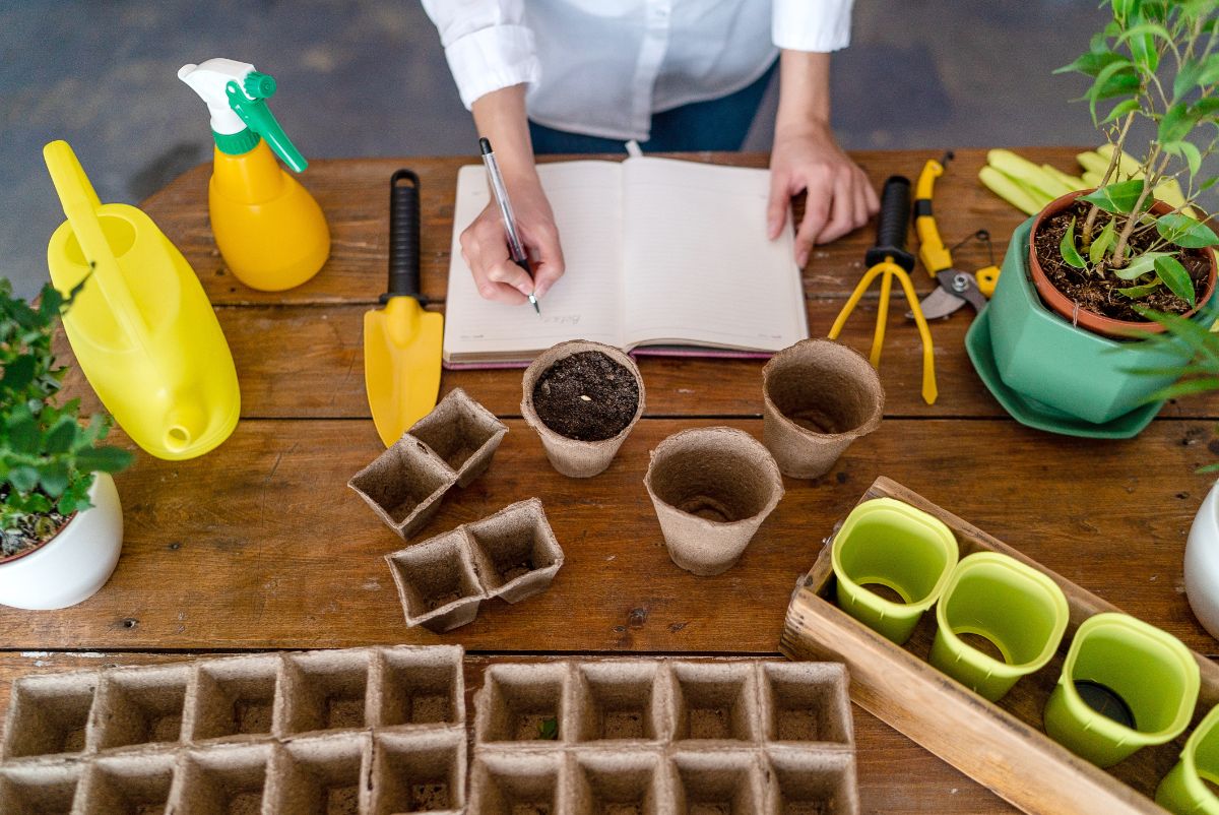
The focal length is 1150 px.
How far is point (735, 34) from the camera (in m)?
1.168
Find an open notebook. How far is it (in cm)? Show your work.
Pixel: (639, 265)
Opposite edges: (449, 281), (792, 253)
Span in pixels = √((792 − 449)² + (281 − 253)²) = 344 px
Real span ≈ 28.9 cm
Distance = focal length × real span ÷ span in pixels = 1150 × 28.9 ÷ 344 = 96.6 cm
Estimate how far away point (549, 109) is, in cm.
121.5
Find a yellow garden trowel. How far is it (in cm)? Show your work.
Pixel: (401, 326)
Opposite edges: (391, 443), (406, 170)
Span in pixels = √((406 − 391)² + (443 − 170)²) = 273 px
Real span ≈ 22.0 cm
Distance = focal length × real span ÷ span in pixels = 1150 × 22.0 ÷ 273 = 92.7 cm
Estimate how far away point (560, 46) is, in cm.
115.3
